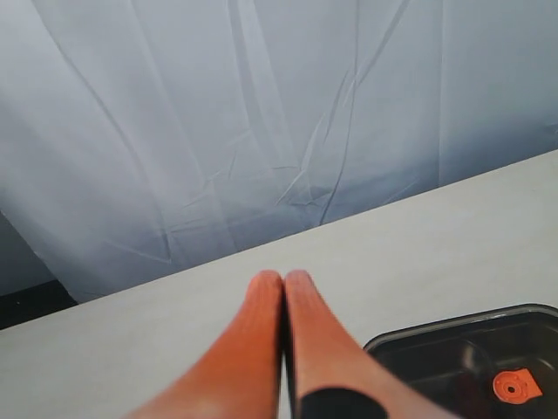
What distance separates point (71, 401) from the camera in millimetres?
543

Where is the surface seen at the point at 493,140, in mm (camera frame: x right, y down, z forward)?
(405, -94, 816)

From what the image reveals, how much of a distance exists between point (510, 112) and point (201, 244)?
0.612 m

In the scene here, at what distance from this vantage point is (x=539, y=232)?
0.627 m

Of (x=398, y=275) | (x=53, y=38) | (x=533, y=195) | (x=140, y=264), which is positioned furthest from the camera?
(x=140, y=264)

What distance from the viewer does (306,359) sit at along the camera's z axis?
7.5cm

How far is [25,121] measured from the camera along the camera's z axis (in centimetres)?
58.0

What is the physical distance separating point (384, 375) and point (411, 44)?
67.4cm

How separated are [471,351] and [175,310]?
0.395m

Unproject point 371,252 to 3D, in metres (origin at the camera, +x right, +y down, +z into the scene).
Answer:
(0.143, 0.095, 0.656)

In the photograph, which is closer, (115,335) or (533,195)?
(115,335)

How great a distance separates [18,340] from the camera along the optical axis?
0.644 meters

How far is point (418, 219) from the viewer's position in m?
0.696

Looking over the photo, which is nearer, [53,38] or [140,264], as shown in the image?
[53,38]

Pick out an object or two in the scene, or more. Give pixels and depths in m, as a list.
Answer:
- lid (453, 349): 0.468 m

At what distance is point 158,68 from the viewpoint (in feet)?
1.902

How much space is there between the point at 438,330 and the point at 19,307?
36.37 inches

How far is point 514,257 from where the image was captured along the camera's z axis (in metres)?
0.600
